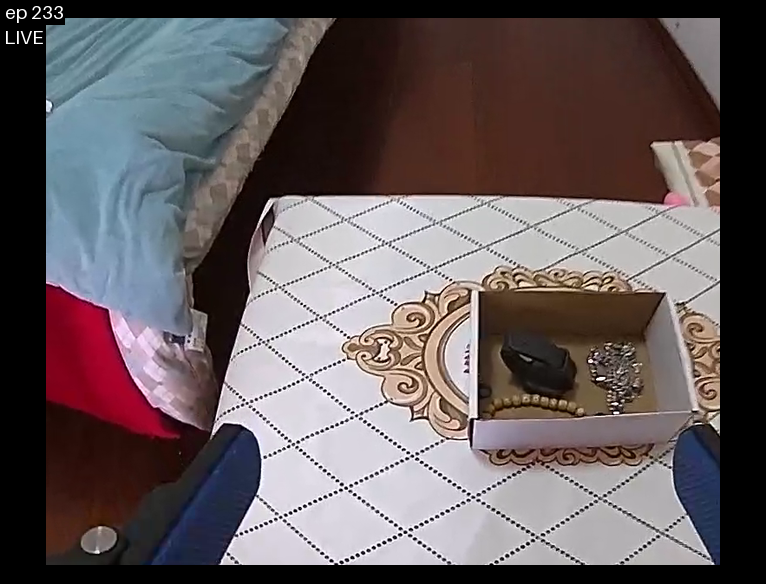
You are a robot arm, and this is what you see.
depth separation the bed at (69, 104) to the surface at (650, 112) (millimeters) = 870
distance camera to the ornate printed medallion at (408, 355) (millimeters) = 500
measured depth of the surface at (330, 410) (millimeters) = 475
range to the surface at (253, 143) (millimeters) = 781
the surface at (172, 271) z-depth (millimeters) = 541
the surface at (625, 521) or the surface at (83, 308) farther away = surface at (83, 308)
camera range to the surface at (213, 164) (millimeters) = 662
